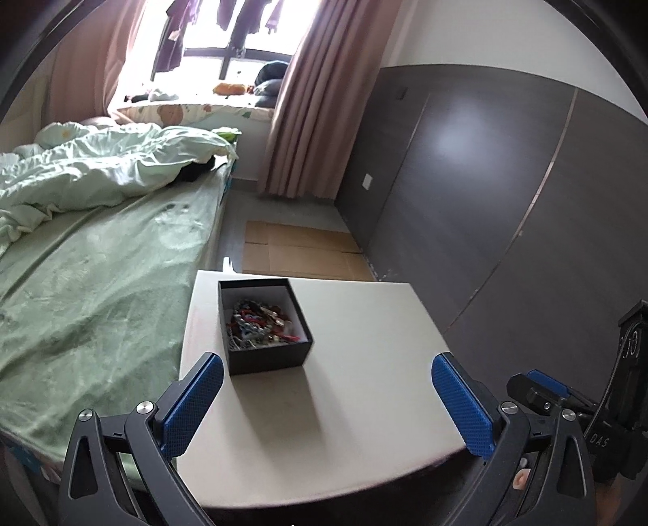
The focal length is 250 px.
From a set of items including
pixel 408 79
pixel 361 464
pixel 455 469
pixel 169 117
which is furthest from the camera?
pixel 169 117

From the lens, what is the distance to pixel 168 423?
61 mm

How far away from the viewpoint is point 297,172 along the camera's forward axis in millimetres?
1612

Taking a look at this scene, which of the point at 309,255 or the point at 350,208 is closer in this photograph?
the point at 309,255

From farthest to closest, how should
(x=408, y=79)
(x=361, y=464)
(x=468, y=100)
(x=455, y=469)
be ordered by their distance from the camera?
(x=408, y=79), (x=468, y=100), (x=455, y=469), (x=361, y=464)

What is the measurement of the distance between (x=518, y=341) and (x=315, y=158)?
161.4 cm

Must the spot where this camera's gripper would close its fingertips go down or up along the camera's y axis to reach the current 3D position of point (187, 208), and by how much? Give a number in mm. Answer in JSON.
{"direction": "up", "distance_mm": 222}

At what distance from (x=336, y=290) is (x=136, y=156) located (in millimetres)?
745

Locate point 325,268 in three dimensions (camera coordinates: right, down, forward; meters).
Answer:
(0.001, -0.062, 1.284)

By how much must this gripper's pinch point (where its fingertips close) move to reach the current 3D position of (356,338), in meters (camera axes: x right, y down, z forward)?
(0.050, 0.058, 0.266)

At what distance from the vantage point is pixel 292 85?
1.197 metres

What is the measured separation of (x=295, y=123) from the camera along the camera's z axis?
54.21 inches

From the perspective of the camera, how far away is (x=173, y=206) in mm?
547

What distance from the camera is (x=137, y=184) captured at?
0.506 metres

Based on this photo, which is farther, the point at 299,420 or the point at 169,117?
the point at 169,117

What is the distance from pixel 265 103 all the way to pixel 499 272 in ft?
5.671

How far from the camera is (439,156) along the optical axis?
34.84 inches

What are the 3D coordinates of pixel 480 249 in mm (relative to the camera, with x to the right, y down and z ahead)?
(518, -107, 718)

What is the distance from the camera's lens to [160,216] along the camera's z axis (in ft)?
1.638

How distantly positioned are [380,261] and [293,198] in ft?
3.107

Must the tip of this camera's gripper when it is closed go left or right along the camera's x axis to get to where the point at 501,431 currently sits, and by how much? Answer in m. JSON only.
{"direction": "right", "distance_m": 0.059}

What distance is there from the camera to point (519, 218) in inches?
22.19

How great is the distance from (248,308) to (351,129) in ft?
5.409

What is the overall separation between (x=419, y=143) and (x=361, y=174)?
0.574 metres

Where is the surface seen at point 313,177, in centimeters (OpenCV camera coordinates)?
(-8.8, -75.7, 172.0)

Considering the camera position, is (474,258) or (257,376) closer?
(257,376)

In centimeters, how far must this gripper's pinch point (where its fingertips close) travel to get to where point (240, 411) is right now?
19.7
